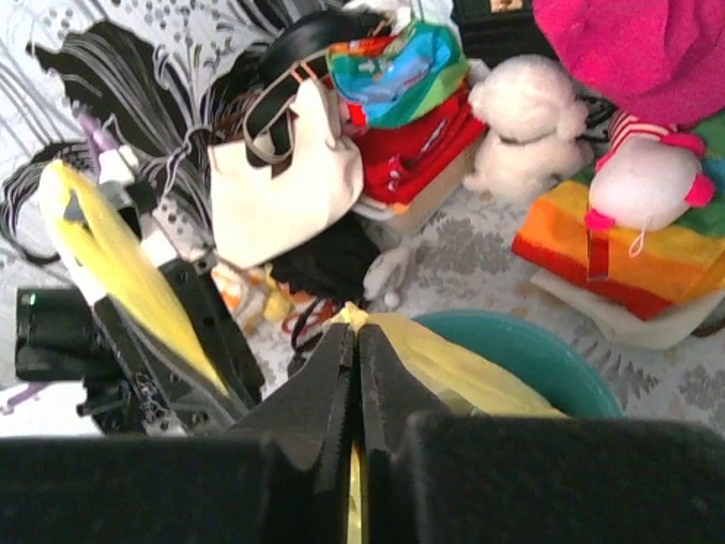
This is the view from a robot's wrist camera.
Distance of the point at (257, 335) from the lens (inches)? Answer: Roughly 35.5 inches.
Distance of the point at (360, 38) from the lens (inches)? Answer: Roughly 33.3 inches.
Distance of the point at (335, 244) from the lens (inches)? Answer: Roughly 33.2 inches.
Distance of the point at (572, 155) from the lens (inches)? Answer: Roughly 30.7 inches.
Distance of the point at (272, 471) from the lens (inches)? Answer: Roughly 1.5 inches.
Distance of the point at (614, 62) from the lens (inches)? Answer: Roughly 22.0 inches.
